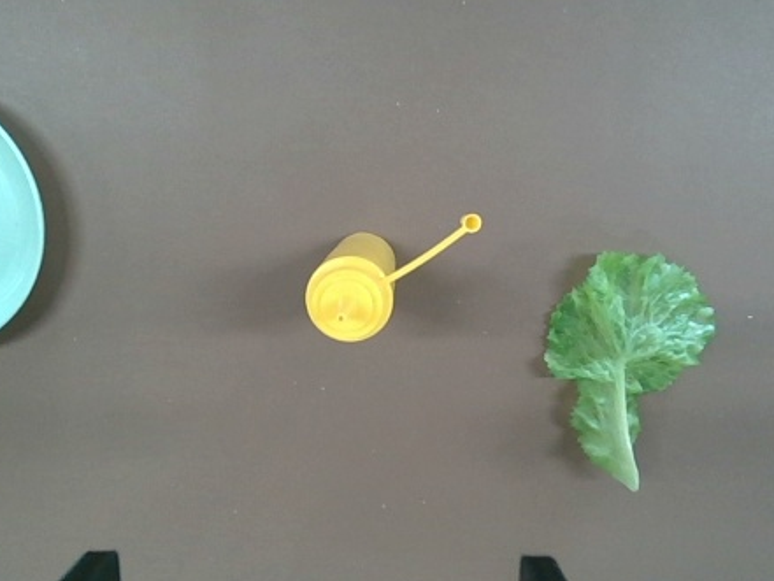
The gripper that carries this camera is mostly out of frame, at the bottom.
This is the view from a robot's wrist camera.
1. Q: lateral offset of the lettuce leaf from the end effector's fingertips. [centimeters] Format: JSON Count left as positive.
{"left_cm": -20.3}
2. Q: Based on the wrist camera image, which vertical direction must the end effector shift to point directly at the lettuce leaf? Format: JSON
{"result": "up"}
